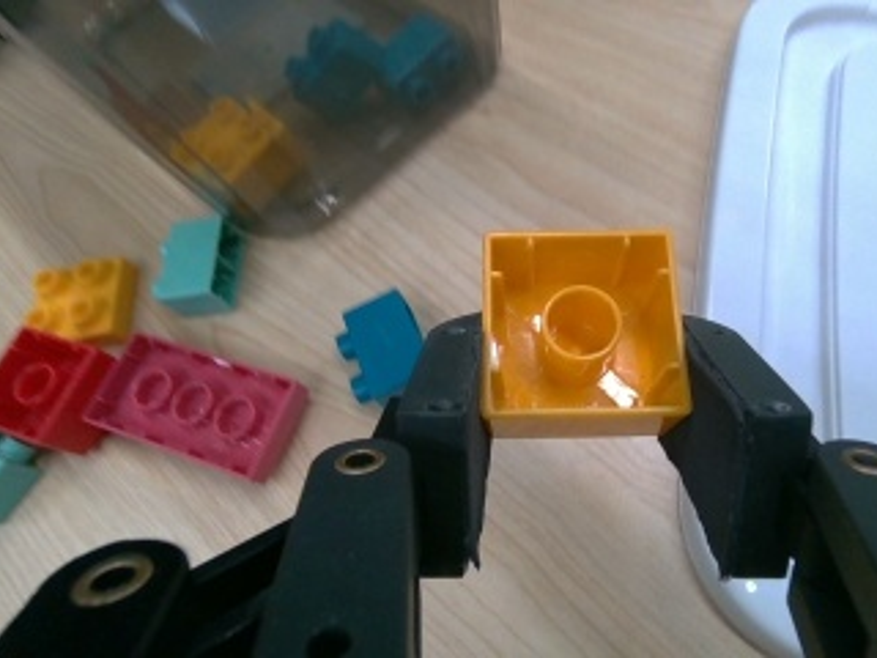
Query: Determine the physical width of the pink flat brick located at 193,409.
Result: 3.1 centimetres
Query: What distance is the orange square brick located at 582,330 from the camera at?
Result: 10.7 centimetres
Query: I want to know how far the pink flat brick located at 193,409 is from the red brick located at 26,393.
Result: 5.1 centimetres
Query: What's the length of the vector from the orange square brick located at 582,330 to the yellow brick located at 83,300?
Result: 18.9 centimetres
